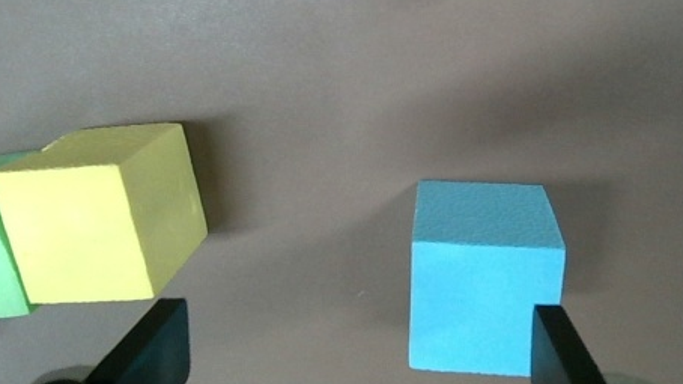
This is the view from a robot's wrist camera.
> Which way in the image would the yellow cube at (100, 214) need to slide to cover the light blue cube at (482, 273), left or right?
right
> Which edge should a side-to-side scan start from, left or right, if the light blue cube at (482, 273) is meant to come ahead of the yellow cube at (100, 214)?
right
